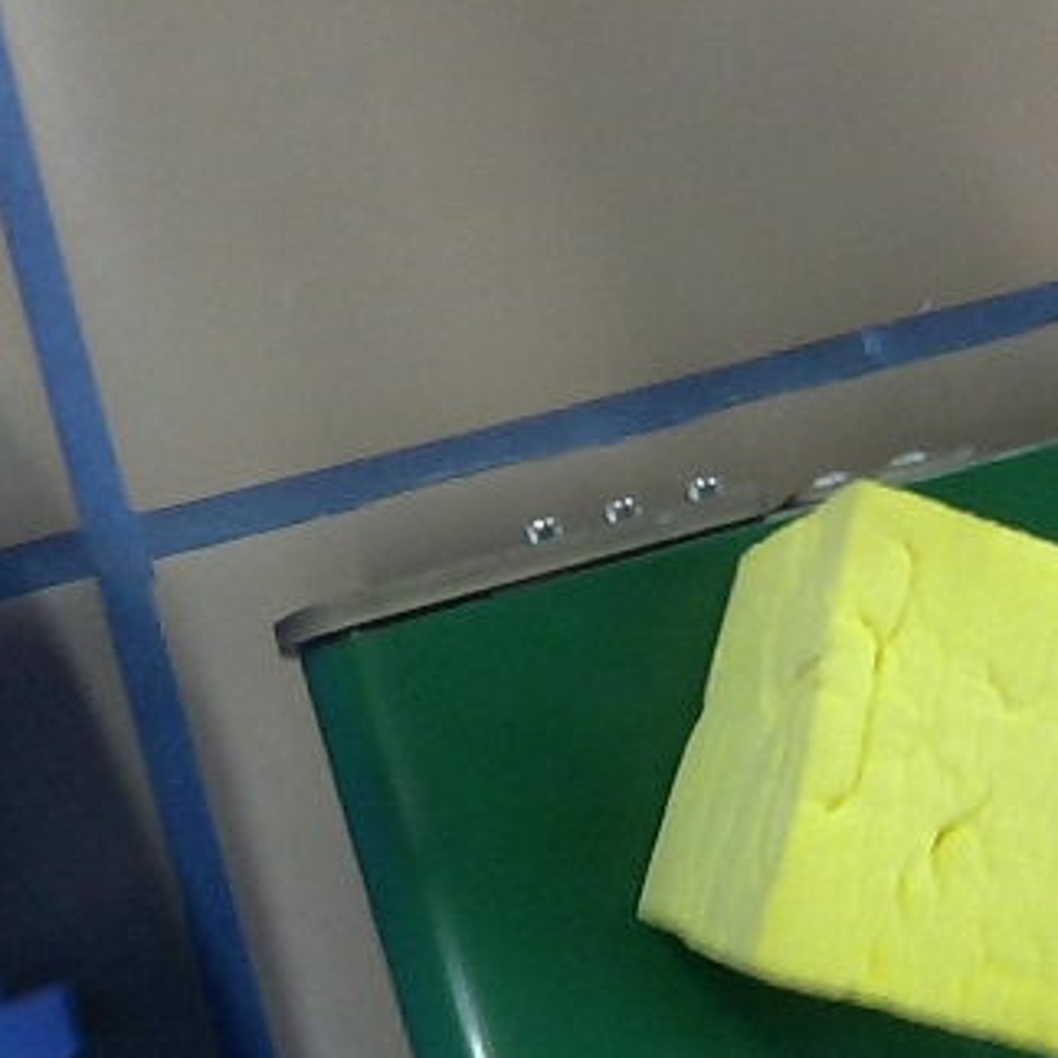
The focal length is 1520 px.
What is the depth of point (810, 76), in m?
0.333
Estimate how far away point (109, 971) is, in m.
0.292
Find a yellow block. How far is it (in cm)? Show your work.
Location: (961, 784)
Edges: (898, 1012), (1040, 541)
Span in pixels = √((1040 - 898)² + (1012 - 541)²) = 492 px
True span ≈ 6.5 cm
Distance = focal length · true span / span in pixels = 1520 · 6.5 / 492 = 20.1 cm
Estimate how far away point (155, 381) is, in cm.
30.8
